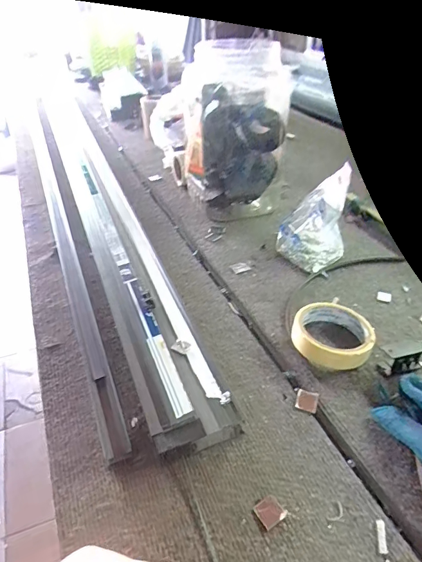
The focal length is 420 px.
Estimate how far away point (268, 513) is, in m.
0.351
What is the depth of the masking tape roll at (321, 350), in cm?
50.0
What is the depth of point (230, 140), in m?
0.688
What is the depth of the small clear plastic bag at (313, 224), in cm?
63.6
